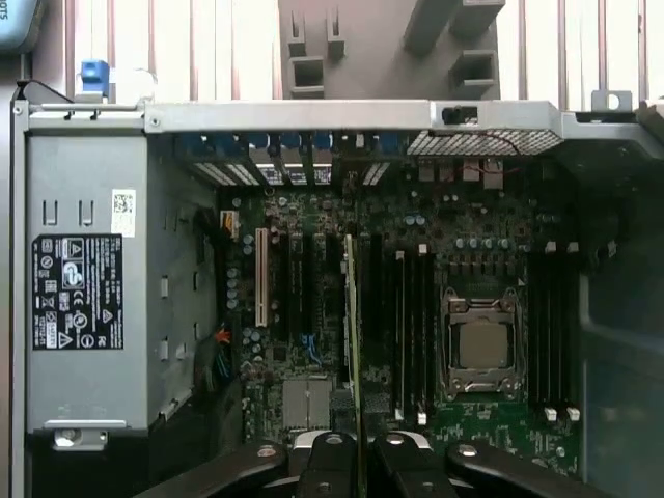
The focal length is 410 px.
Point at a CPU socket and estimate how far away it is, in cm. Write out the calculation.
Pixel: (482, 341)
Opposite edges: (482, 298), (483, 392)
Apparent size = √((483 - 482)² + (392 - 298)²) = 94 px
True size ≈ 8.4 cm
Distance from the camera = focal length · true size / apparent size = 410 · 8.4 / 94 = 36.6 cm
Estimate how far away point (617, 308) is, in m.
0.330
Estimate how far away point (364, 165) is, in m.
0.283
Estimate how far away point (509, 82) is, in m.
0.395
